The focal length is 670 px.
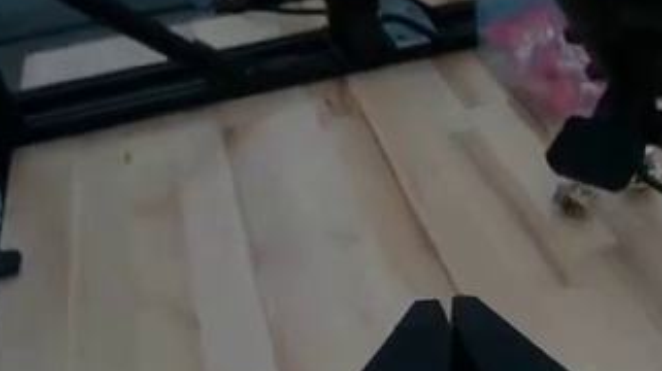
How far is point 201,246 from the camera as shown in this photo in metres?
0.54

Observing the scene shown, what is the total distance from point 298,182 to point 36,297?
0.23m

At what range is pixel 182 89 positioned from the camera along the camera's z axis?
0.69 meters

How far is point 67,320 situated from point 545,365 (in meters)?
0.48

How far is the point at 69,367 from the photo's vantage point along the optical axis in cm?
46.4

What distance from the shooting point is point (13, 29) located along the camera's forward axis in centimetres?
251.0

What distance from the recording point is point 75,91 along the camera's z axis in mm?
696

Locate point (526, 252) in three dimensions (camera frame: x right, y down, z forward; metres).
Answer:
(0.149, 0.051, 0.500)

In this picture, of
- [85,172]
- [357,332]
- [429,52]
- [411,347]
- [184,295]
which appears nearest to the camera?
[411,347]

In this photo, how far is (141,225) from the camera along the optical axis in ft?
1.86

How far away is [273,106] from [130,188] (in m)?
0.16

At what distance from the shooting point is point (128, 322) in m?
0.49

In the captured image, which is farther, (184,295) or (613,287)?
(184,295)

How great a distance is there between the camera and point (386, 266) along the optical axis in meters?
0.50

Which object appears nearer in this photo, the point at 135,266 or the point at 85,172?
the point at 135,266

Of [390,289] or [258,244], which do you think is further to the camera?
[258,244]

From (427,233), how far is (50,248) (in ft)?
1.00

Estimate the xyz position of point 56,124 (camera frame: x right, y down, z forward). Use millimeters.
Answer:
(-265, -58, 667)

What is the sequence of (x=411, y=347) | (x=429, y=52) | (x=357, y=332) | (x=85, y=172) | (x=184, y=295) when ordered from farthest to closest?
(x=429, y=52)
(x=85, y=172)
(x=184, y=295)
(x=357, y=332)
(x=411, y=347)

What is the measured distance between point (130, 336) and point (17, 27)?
7.737 ft

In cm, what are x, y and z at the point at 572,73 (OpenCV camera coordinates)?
(21.1, -9.8, 57.6)

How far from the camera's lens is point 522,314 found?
1.502ft

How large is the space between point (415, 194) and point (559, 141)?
0.454 feet
